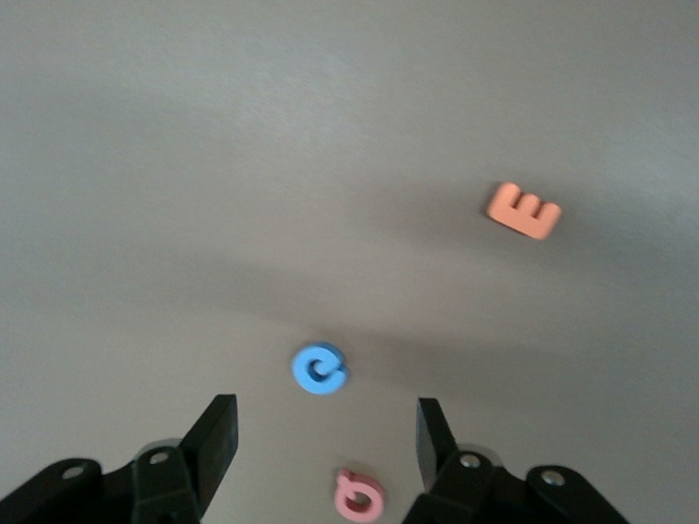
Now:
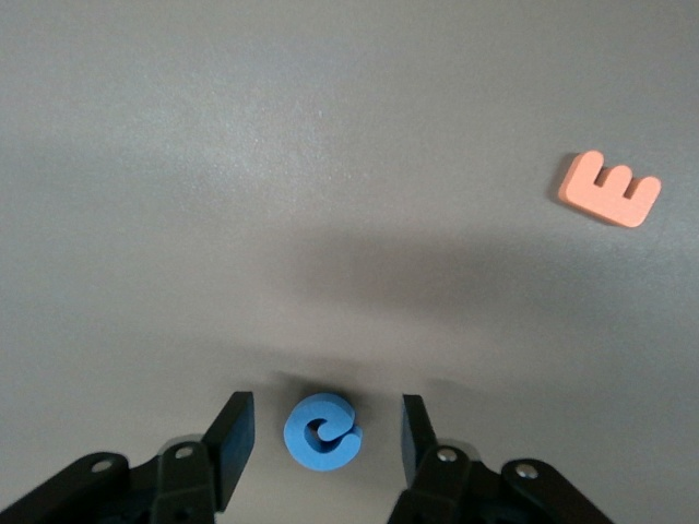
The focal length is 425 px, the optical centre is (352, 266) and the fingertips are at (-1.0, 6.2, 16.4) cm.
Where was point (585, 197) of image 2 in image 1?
[506, 216]
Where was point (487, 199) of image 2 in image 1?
[436, 208]
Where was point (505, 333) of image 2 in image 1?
[447, 307]
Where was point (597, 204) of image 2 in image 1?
[515, 222]
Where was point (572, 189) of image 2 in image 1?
[497, 209]
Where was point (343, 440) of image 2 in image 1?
[334, 375]
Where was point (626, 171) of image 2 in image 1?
[535, 199]
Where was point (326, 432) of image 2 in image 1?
[321, 368]
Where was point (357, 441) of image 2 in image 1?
[344, 376]
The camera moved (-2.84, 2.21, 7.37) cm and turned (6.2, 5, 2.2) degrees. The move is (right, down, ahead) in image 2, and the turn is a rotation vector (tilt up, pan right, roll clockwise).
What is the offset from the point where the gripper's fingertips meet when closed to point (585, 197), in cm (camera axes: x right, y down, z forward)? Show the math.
Match in image 1: (506, 216)
Lens distortion: small
Without the rotation = (506, 216) rotated by (-6.2, -5, -2.2) degrees = (463, 258)
Disparity in x = 463 - 585 = -122 px
Pixels from centre = 463 - 352 = 111 px
Depth = (focal length * move right - pixels from centre * move ahead) / disparity = (425 * (-2.84) - 111 * 7.37) / (-122) = (-1207 - 818.07) / (-122) = -2025.07 / (-122) = 16.6 cm
Right of the camera = (x - centre x) * depth / focal length = (585 - 352) * 16.6 / 425 = 9.1 cm
Down from the camera = (y - centre y) * depth / focal length = (197 - 266) * 16.6 / 425 = -2.7 cm
Offset = (right, down, depth) - fingertips = (9.1, -2.7, 16.6) - (-1.0, 6.2, 16.4) = (10.1, -8.9, 0.2) cm
Between the fingers? no
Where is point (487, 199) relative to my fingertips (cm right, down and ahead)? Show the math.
Match in image 1: (436, 208)
Lens distortion: small
Without the rotation = (436, 208) rotated by (-6.2, -5, -2.2) degrees = (396, 252)
Disparity in x = 396 - 487 = -91 px
Pixels from centre = 396 - 352 = 44 px
Depth = (focal length * move right - pixels from centre * move ahead) / disparity = (425 * (-2.84) - 44 * 7.37) / (-91) = (-1207 - 324.28) / (-91) = -1531.28 / (-91) = 16.8 cm
Right of the camera = (x - centre x) * depth / focal length = (487 - 352) * 16.8 / 425 = 5.3 cm
Down from the camera = (y - centre y) * depth / focal length = (199 - 266) * 16.8 / 425 = -2.6 cm
Offset = (right, down, depth) - fingertips = (5.3, -2.6, 16.8) - (-1.0, 6.2, 16.4) = (6.3, -8.8, 0.4) cm
Between the fingers? no
